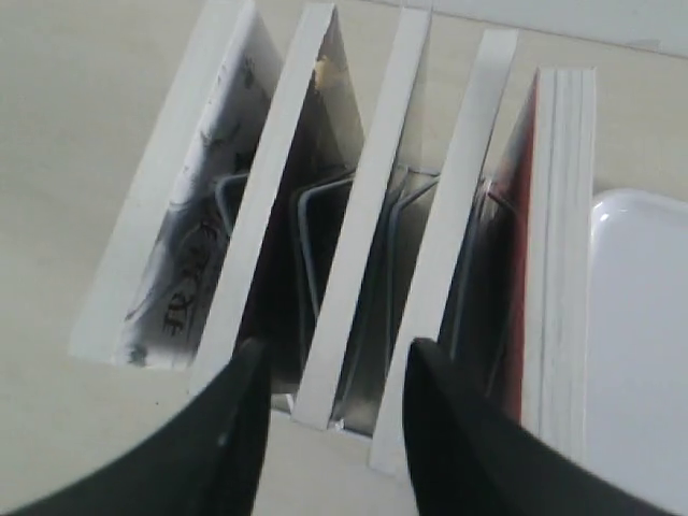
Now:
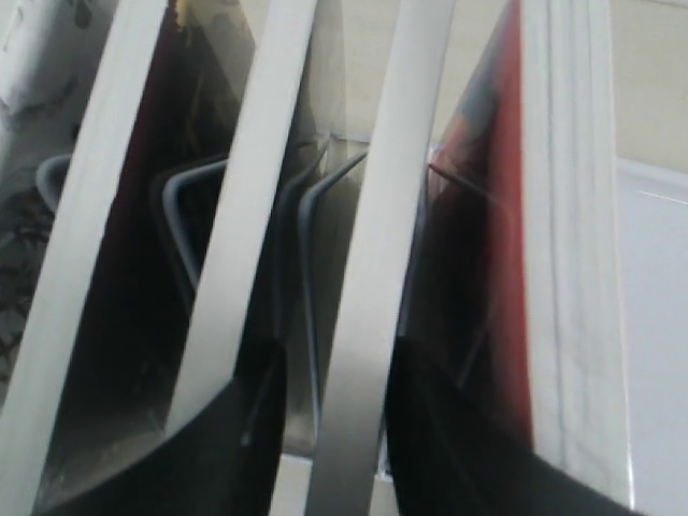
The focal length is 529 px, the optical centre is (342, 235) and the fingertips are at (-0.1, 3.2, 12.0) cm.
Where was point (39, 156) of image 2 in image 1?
[217, 174]
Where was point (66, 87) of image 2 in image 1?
[234, 128]
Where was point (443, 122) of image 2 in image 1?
[496, 160]
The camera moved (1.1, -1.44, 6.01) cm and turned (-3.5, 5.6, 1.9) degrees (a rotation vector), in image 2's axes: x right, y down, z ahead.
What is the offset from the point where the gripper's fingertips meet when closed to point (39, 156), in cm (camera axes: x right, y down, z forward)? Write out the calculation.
Match in image 1: (217, 174)
Lens distortion: small
Without the rotation = (217, 174) rotated by (3.5, -5.6, -1.9) degrees = (157, 144)
Parallax in x = 157 - 39 = 118 px
Pixels from centre = 157 - 342 = -185 px
Depth = (focal length * move right - pixels from centre * move ahead) / parallax = (529 * 1.1 - (-185) * 6.01) / 118 = (581.9 - (-1111.85)) / 118 = 1693.75 / 118 = 14.4 cm
Right of the camera = (x - centre x) * depth / focal length = (39 - 342) * 14.4 / 529 = -8.2 cm
Down from the camera = (y - centre y) * depth / focal length = (156 - 235) * 14.4 / 529 = -2.2 cm
From the fingertips = (right, down, depth) - fingertips = (-8.2, -2.2, 14.4) - (-0.1, 3.2, 12.0) = (-8.1, -5.4, 2.4) cm
Between the fingers? no
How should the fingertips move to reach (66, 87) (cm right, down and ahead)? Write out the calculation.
Match in image 1: (234, 128)
Lens distortion: small
Without the rotation = (234, 128) rotated by (3.5, -5.6, -1.9) degrees = (173, 95)
Parallax in x = 173 - 66 = 107 px
Pixels from centre = 173 - 342 = -169 px
Depth = (focal length * move right - pixels from centre * move ahead) / parallax = (529 * 1.1 - (-169) * 6.01) / 107 = (581.9 - (-1015.69)) / 107 = 1597.59 / 107 = 14.9 cm
Right of the camera = (x - centre x) * depth / focal length = (66 - 342) * 14.9 / 529 = -7.8 cm
Down from the camera = (y - centre y) * depth / focal length = (87 - 235) * 14.9 / 529 = -4.2 cm
From the fingertips = (right, down, depth) - fingertips = (-7.8, -4.2, 14.9) - (-0.1, 3.2, 12.0) = (-7.7, -7.4, 2.9) cm
Between the fingers? no
